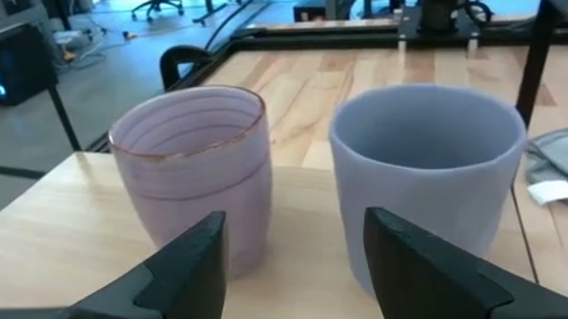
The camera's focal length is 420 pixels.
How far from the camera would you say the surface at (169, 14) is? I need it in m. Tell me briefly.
The camera sees the surface at (169, 14) at a depth of 4.954 m.

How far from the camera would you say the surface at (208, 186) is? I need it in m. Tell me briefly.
The camera sees the surface at (208, 186) at a depth of 0.204 m.

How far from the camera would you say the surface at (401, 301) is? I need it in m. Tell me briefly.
The camera sees the surface at (401, 301) at a depth of 0.087 m.

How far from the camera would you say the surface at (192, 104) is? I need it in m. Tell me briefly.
The camera sees the surface at (192, 104) at a depth of 0.257 m.

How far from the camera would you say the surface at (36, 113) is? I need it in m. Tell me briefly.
The camera sees the surface at (36, 113) at a depth of 2.874 m.

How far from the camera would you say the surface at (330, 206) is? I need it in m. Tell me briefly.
The camera sees the surface at (330, 206) at a depth of 0.319 m.

